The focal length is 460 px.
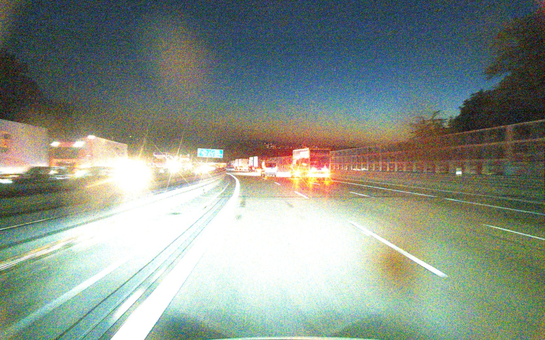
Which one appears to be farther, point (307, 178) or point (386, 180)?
point (307, 178)

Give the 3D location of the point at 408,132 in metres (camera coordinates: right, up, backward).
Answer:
(14.98, 3.79, -52.21)

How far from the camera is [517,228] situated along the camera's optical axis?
40.5 feet

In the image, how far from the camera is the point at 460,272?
702cm

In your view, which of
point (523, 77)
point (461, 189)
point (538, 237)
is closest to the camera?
point (538, 237)

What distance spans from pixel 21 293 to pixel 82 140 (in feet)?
125

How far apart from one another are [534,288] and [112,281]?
223 inches

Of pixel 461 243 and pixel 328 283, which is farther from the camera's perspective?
pixel 461 243

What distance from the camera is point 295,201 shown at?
22984 millimetres

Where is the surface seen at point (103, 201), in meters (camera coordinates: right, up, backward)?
(-2.98, -0.56, -7.87)

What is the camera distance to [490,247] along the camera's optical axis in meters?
9.35

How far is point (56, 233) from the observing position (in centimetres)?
603

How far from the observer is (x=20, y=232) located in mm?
5049

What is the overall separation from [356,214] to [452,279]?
9.98m

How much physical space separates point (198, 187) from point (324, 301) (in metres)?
15.1

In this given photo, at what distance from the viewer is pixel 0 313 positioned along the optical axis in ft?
14.7

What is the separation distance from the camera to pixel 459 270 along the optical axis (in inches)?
282

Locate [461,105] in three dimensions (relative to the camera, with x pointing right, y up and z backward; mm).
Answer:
(24728, 7879, -61459)

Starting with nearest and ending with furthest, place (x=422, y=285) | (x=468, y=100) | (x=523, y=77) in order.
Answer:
1. (x=422, y=285)
2. (x=523, y=77)
3. (x=468, y=100)

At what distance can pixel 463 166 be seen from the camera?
35.2 metres

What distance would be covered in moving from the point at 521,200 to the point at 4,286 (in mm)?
24237

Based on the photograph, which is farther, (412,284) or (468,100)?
(468,100)

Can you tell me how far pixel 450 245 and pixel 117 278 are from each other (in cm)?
656
